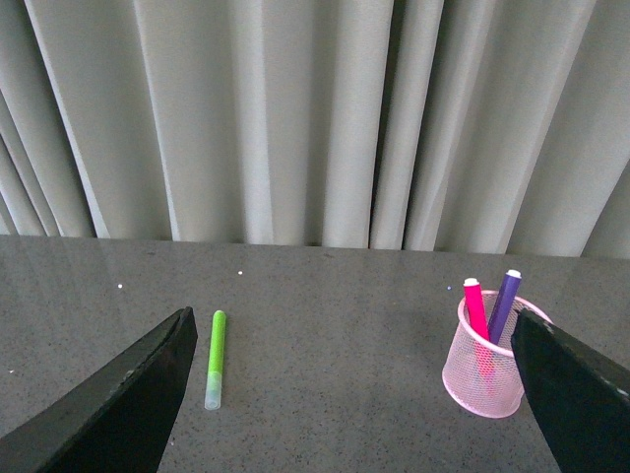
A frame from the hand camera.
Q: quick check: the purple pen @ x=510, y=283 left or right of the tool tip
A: right
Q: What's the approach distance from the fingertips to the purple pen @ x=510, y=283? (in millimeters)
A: 234
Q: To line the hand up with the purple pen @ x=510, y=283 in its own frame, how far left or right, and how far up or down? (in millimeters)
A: 183 right; 157 down
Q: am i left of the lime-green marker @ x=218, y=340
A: no
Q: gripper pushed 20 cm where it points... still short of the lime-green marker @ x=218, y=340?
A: yes
